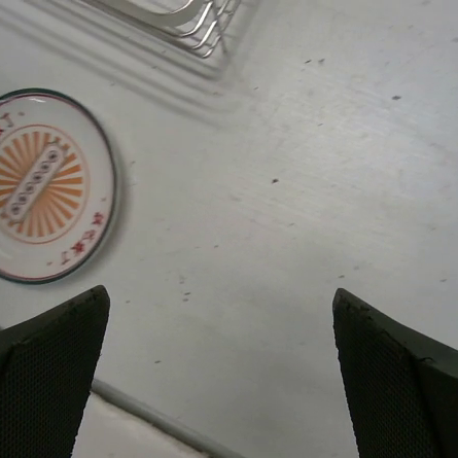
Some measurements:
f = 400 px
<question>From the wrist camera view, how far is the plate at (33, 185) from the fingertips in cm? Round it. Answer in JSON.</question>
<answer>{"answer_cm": 32}</answer>
